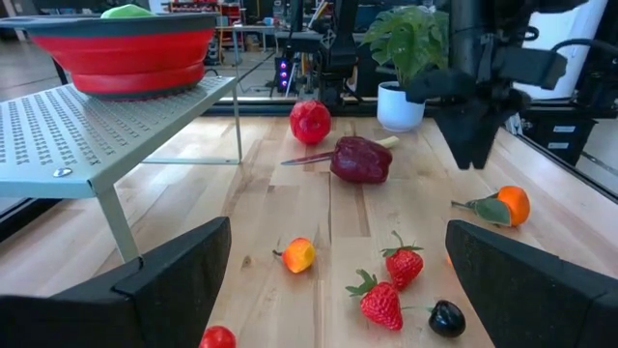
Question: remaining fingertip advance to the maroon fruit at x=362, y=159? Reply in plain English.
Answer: 33.2 centimeters forward.

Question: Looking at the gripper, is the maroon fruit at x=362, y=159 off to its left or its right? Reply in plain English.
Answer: Right.

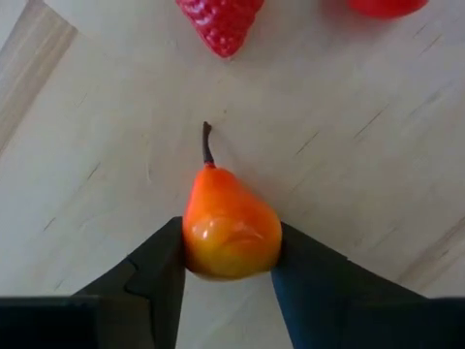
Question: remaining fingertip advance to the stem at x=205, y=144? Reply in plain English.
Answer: 0.9 centimeters forward.

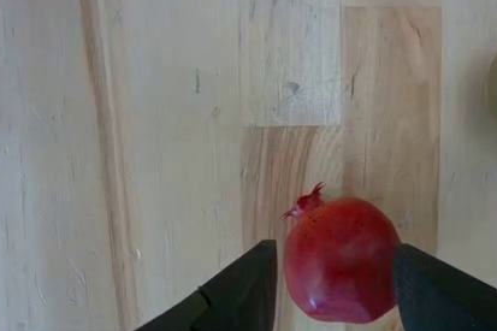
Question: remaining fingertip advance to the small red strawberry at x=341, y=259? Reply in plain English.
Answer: 1.7 centimeters forward.

